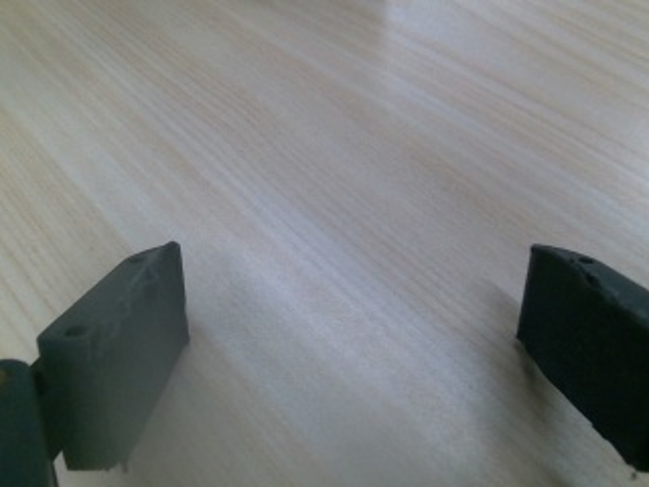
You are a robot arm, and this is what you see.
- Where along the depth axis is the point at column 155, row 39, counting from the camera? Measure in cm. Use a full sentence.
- The camera is separated from the point at column 155, row 39 by 16.1 centimeters.
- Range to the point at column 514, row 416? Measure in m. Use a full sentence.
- The point at column 514, row 416 appears at a camera distance of 0.102 meters.
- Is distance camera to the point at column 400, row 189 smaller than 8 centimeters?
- No.
